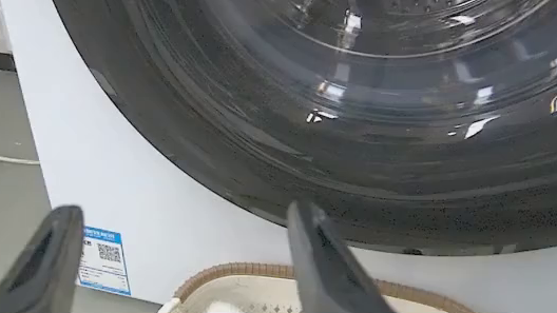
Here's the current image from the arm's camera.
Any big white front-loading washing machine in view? yes
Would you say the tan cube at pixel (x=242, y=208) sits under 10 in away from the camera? not in frame
